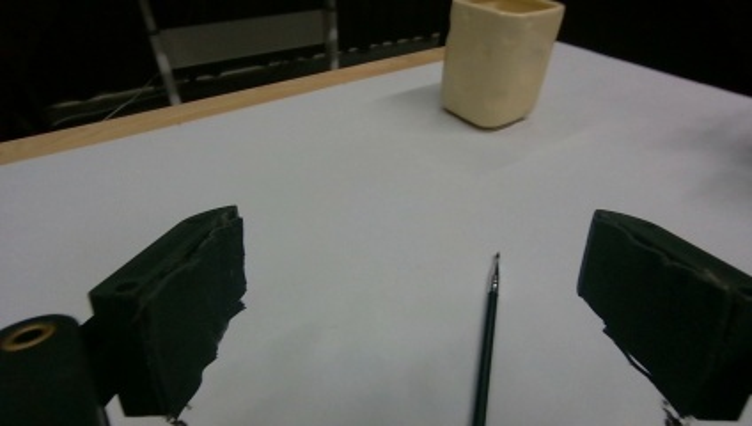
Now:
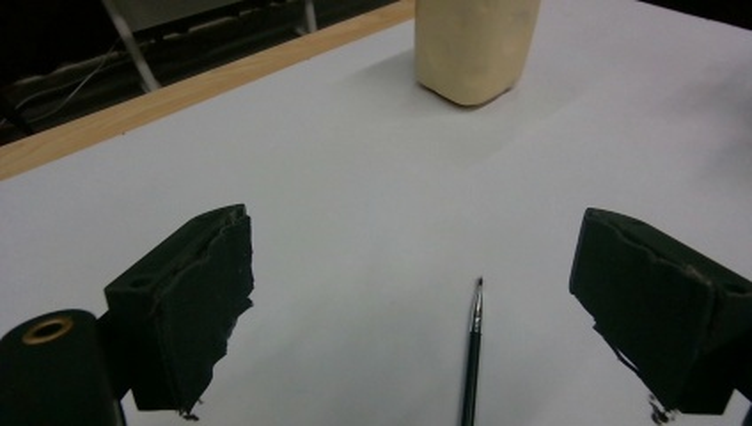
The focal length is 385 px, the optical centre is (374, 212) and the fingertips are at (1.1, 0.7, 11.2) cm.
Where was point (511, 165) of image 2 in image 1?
[524, 176]
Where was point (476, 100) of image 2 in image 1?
[494, 122]
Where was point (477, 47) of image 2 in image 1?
[499, 73]
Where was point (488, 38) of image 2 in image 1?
[509, 66]
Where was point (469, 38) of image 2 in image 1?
[492, 65]
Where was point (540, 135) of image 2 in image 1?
[550, 155]
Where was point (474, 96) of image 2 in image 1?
[493, 119]
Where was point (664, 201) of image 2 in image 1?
[663, 213]
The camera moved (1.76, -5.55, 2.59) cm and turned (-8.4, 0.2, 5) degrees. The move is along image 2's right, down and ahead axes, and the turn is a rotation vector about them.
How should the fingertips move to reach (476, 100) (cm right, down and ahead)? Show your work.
In image 1: (494, 122)
Lens distortion: small
With the camera's turn undone = (494, 122) rotated by (8.4, -0.2, -5) degrees = (487, 49)
Parallax in y = 49 - 100 = -51 px
Pixels from centre = 49 - 212 = -163 px
Depth = (focal length * move down - pixels from centre * move ahead) / parallax = (385 * (-5.55) - (-163) * 2.59) / (-51) = (-2136.75 - (-422.17)) / (-51) = -1714.58 / (-51) = 33.6 cm
Right of the camera = (x - centre x) * depth / focal length = (476 - 374) * 33.6 / 385 = 8.9 cm
Down from the camera = (y - centre y) * depth / focal length = (100 - 212) * 33.6 / 385 = -9.8 cm
From the fingertips = (right, down, depth) - fingertips = (8.9, -9.8, 33.6) - (1.1, 0.7, 11.2) = (7.8, -10.5, 22.4) cm
Would closing now pinch that exact spot? no
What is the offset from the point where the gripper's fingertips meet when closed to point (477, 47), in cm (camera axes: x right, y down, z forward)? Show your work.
In image 1: (499, 73)
Lens distortion: small
With the camera's turn undone = (499, 73) rotated by (8.4, -0.2, -5) degrees = (490, -6)
Parallax in y = -6 - 47 = -53 px
Pixels from centre = -6 - 212 = -218 px
Depth = (focal length * move down - pixels from centre * move ahead) / parallax = (385 * (-5.55) - (-218) * 2.59) / (-53) = (-2136.75 - (-564.62)) / (-53) = -1572.13 / (-53) = 29.7 cm
Right of the camera ≈ 8.1 cm
Down from the camera ≈ -12.9 cm
From the fingertips = (right, down, depth) - fingertips = (8.1, -12.9, 29.7) - (1.1, 0.7, 11.2) = (7.0, -13.6, 18.5) cm
Would closing now pinch that exact spot? no
